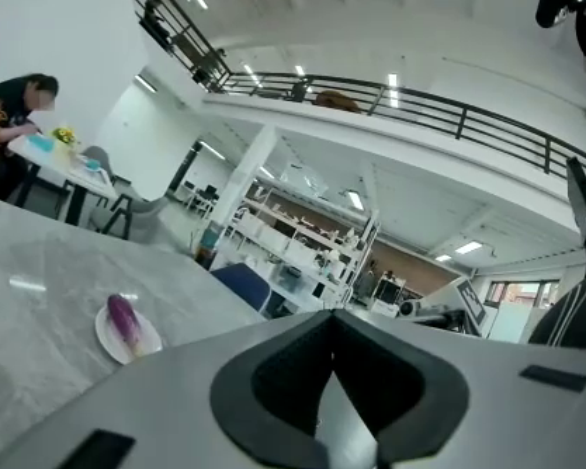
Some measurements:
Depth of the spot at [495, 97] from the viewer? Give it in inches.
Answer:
84.2 in
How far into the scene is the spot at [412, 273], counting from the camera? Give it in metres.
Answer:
4.976 m
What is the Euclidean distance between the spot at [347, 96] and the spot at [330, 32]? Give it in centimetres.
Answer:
220.7 cm
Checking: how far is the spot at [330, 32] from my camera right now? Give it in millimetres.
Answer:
3609 mm
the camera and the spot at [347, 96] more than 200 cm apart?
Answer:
yes
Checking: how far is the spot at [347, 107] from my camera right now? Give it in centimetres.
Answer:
315.8 cm
